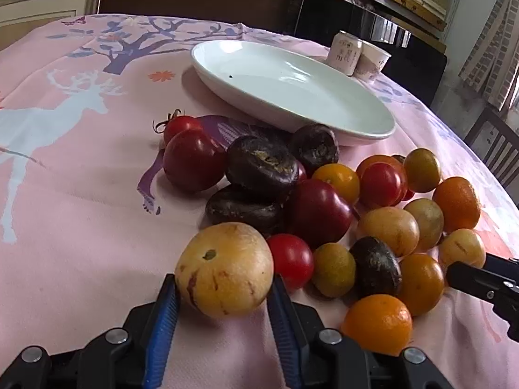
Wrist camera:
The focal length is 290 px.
Which way would you flick the yellow fruit seen at (225, 267), left or right from the camera's view, to widen its gap to the small orange seen at (378, 320)?
left
Would cropping away the right half of the photo leave the small orange seen at (378, 320) in it?
no
